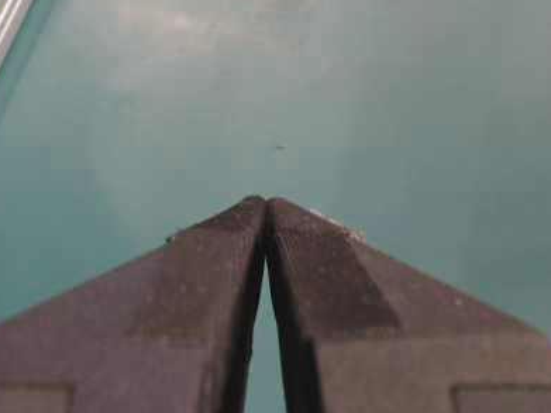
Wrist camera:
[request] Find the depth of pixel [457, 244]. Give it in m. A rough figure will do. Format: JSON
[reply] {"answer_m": 0.31}
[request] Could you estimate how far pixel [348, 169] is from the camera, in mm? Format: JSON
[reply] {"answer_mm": 319}
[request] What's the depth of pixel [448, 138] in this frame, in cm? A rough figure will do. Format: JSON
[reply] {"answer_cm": 33}
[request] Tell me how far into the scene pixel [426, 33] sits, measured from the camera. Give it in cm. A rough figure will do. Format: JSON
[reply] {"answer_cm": 35}
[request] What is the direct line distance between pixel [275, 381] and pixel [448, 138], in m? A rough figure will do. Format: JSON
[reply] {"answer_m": 0.11}
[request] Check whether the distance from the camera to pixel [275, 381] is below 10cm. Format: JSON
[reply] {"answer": false}
